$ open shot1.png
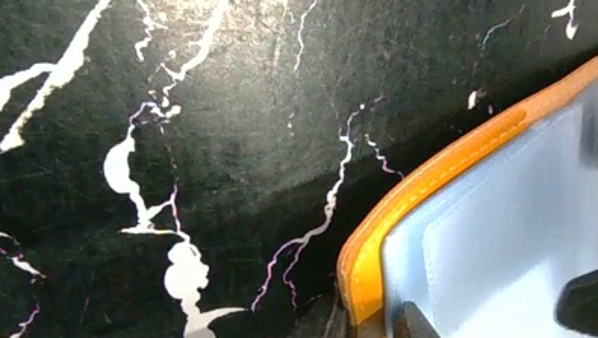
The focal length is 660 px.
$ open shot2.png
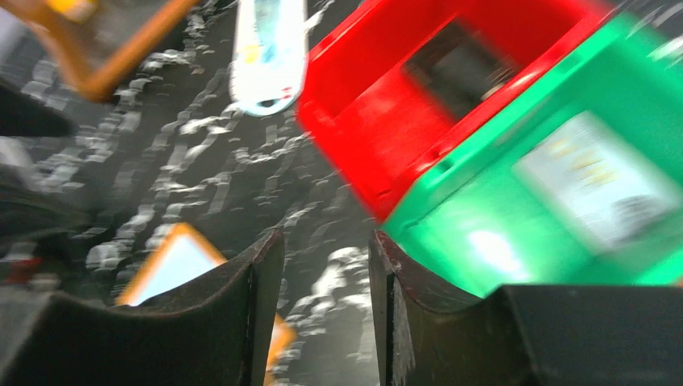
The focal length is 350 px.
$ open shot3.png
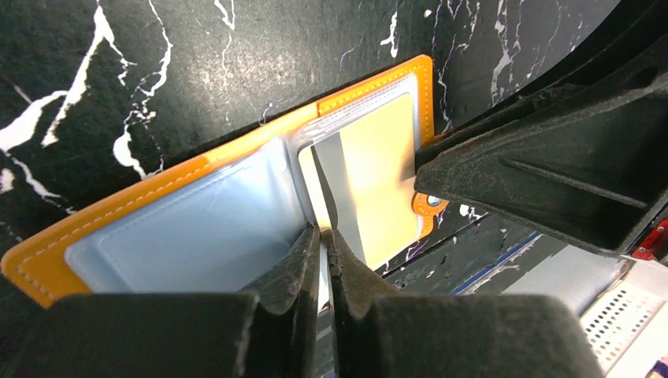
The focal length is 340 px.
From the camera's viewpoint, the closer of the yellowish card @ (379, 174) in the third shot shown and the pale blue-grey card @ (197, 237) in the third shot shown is the pale blue-grey card.
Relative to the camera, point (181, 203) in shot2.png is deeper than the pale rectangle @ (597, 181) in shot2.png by 128 mm.
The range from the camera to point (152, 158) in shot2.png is 390 mm.
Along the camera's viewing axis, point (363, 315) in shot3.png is 38 mm out.
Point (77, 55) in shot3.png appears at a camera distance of 82 mm.
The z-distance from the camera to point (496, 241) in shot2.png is 255 mm.
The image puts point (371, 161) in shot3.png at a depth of 146 mm.
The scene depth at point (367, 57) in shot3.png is 129 mm.
